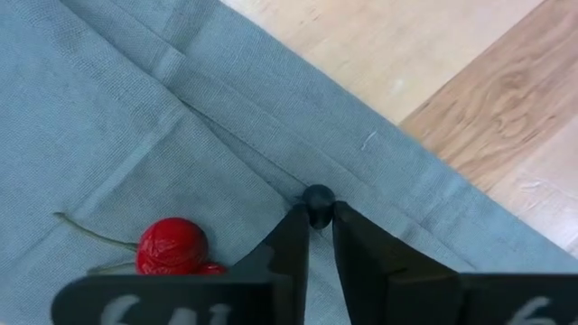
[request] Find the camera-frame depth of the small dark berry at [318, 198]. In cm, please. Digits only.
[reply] 10.4
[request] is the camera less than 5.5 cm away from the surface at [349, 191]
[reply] No
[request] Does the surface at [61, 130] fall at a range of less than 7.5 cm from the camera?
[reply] No
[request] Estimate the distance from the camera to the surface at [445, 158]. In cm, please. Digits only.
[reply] 11.6
